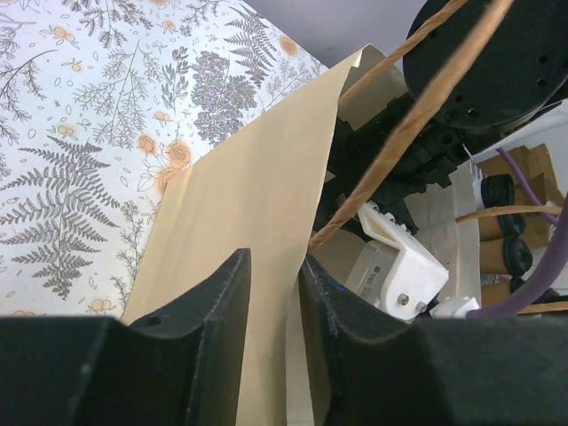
Would you need to slide right to line up with the cream paper bag at (x=251, y=193)? (yes/no) Answer: No.
Along the tool's pointing axis, how far past the tip is the cream paper bag at (x=251, y=193)? Answer: 6.3 centimetres.
